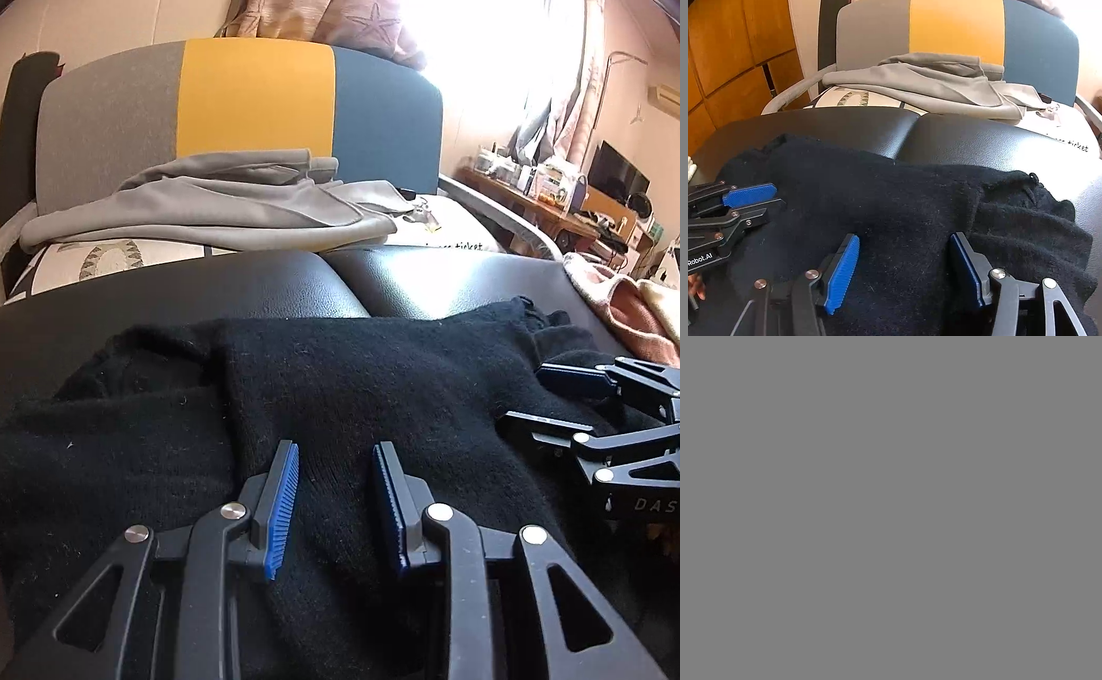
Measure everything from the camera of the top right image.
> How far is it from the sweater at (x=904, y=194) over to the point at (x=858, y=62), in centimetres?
Roughly 83.6 cm in a straight line.
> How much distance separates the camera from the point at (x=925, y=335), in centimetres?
Roughly 6.5 cm from the viewpoint.
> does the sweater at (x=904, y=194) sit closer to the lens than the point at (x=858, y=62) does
yes
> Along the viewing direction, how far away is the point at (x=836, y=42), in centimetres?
Maybe 78.5 cm.
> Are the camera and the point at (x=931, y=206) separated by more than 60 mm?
yes
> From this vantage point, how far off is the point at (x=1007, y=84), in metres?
I'd estimate 0.507 m.
